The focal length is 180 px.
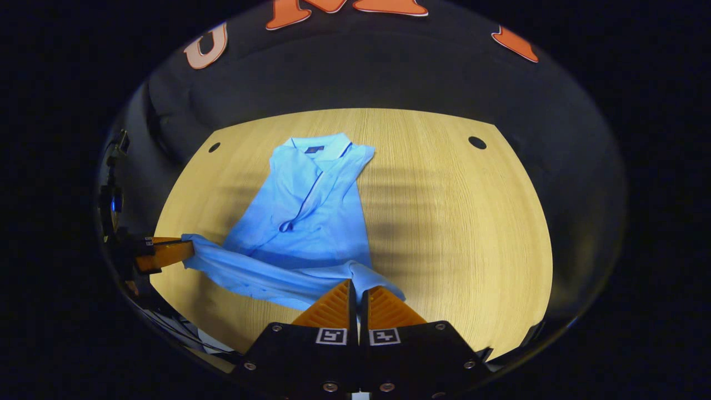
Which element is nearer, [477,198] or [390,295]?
[390,295]

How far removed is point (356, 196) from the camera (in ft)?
0.995

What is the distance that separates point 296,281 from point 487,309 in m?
0.286

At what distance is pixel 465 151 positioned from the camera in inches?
14.36

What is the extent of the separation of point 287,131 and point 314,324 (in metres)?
0.518

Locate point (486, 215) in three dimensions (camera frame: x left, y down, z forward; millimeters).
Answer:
(-242, 24, 267)

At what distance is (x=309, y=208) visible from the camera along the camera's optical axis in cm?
27.2

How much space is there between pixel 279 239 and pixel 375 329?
231 mm

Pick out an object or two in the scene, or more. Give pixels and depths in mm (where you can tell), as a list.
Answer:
- collar (318, 147): 390 mm
- hem (261, 275)

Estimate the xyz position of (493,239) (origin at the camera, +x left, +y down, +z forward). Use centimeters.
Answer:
(-24.1, 6.9, 24.1)

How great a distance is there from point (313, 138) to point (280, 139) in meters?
0.107

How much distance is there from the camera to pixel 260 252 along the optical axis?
24.7 centimetres

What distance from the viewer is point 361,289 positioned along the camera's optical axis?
12.6 cm

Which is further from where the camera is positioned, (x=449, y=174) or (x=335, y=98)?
(x=335, y=98)

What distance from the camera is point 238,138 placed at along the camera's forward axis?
468mm

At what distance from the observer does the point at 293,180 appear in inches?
12.01

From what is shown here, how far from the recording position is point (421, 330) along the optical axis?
0.204 feet

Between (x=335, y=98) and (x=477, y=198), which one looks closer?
(x=477, y=198)
